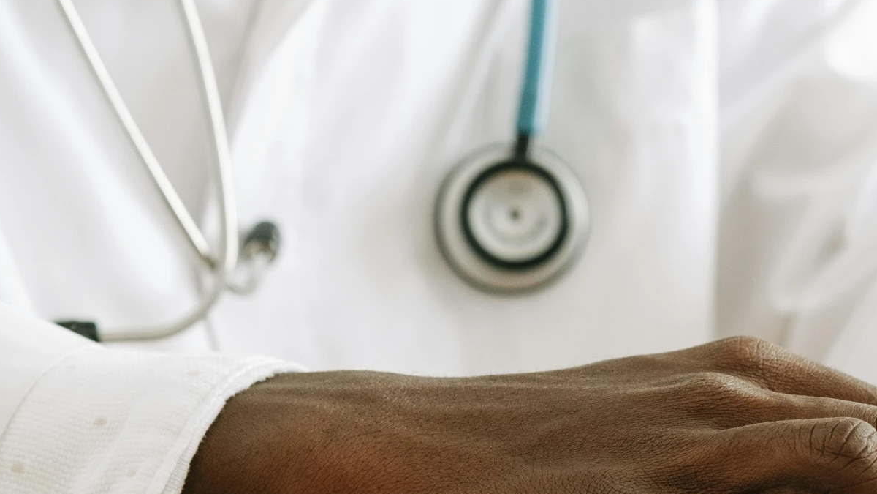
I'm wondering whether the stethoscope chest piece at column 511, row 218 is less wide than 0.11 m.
yes
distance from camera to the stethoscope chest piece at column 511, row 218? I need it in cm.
76.3
